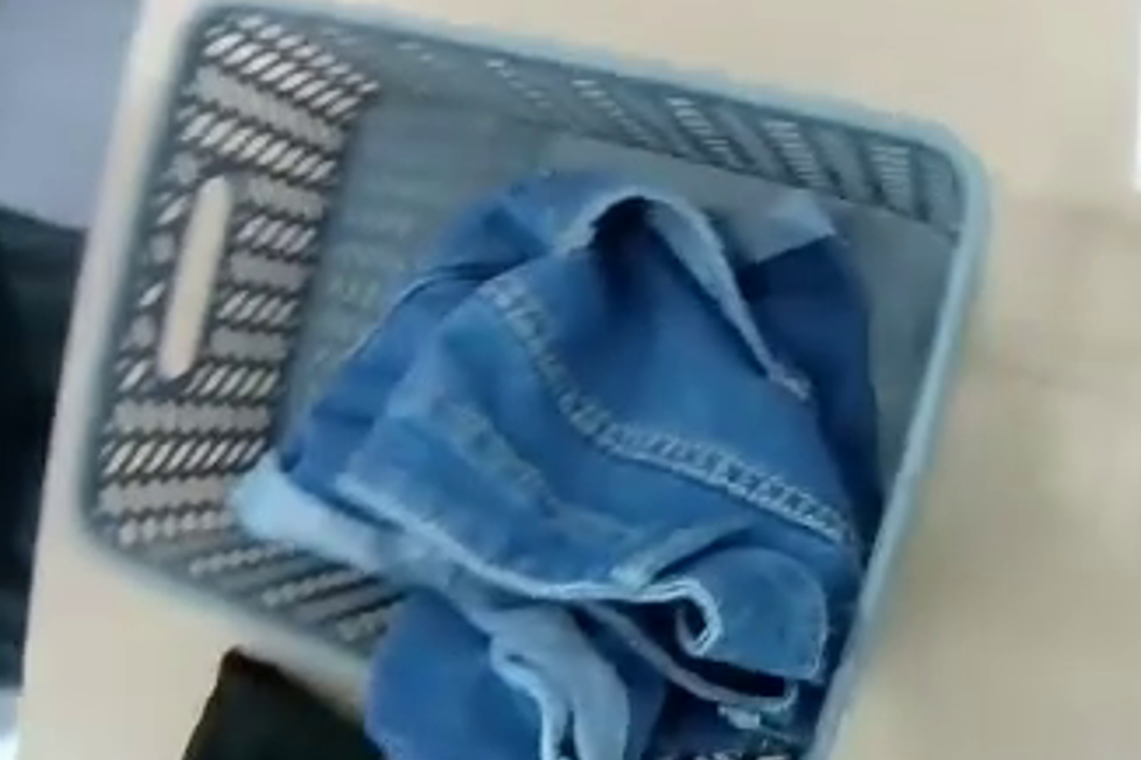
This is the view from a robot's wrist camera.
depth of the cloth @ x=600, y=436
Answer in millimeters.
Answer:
428 millimeters
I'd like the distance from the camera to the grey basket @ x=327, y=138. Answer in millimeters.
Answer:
534 millimeters
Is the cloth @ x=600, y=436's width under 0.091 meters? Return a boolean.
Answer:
false
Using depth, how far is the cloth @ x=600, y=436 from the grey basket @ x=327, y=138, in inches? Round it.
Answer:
8 inches
